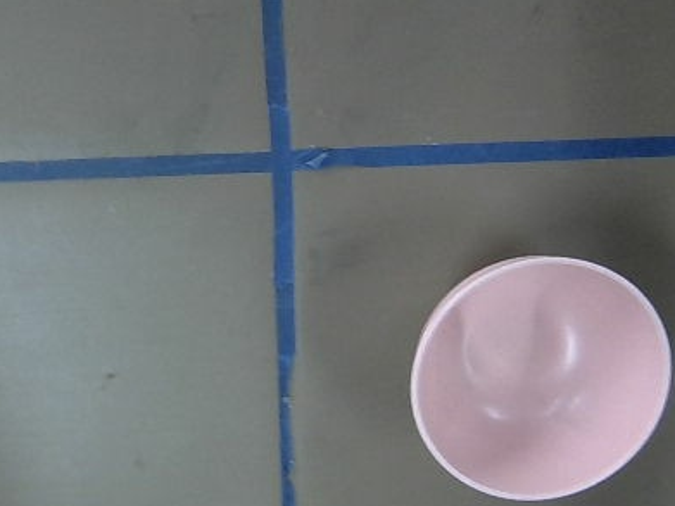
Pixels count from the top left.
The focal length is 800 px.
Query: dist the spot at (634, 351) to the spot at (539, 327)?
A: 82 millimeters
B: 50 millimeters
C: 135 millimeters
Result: B: 50 millimeters
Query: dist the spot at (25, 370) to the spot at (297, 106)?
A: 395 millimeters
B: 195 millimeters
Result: B: 195 millimeters
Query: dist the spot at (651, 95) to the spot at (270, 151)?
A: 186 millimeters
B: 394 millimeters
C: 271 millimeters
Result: A: 186 millimeters
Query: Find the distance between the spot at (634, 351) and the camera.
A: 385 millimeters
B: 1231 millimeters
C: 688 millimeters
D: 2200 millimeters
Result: A: 385 millimeters
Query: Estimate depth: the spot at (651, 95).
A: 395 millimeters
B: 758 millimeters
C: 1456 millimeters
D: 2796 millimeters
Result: A: 395 millimeters
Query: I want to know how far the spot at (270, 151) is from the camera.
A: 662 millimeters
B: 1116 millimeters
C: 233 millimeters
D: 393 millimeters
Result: D: 393 millimeters
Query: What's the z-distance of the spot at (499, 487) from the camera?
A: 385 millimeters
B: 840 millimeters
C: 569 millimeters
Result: A: 385 millimeters
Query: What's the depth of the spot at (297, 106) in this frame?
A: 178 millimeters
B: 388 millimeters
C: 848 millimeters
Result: B: 388 millimeters
